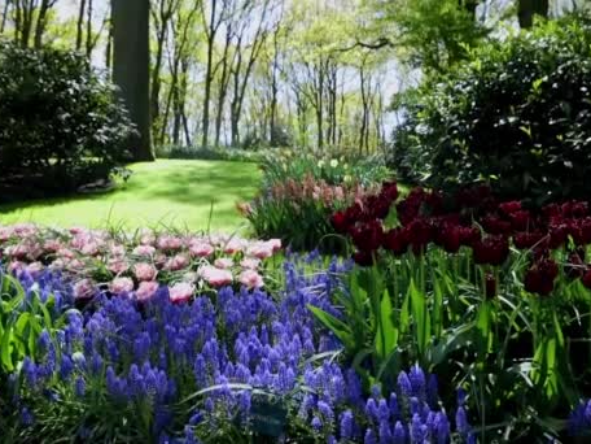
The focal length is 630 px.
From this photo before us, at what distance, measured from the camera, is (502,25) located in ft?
20.5

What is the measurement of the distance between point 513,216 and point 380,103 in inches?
1855

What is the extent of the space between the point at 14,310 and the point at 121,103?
32.2 ft

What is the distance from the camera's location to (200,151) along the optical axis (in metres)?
22.5

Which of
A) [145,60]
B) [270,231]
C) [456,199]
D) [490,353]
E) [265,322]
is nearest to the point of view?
[490,353]

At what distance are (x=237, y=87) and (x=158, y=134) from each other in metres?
6.81

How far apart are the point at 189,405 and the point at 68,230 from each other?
2735 millimetres

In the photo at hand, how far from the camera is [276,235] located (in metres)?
5.98

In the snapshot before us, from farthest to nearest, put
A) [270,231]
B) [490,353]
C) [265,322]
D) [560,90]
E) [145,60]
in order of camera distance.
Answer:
[145,60] > [270,231] > [560,90] > [265,322] > [490,353]

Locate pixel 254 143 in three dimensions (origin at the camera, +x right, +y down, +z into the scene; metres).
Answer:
(-2.03, -3.91, 31.51)

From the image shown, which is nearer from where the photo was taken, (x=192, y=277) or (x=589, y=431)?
(x=589, y=431)

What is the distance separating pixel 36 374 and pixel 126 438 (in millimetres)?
425

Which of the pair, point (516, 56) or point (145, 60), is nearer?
point (516, 56)

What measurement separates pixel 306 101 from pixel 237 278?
142ft

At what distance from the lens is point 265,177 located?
841 cm

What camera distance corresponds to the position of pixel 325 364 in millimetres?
2012

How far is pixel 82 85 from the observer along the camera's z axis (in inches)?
377

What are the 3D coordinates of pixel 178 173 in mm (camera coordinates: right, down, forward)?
(-2107, -873, 11359)

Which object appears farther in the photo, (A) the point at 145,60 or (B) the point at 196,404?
(A) the point at 145,60

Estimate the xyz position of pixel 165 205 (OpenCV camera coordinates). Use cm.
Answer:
(-174, -22, 846)

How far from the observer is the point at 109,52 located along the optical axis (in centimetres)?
2898

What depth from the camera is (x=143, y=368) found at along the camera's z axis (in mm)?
2037

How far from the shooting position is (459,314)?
2344 mm
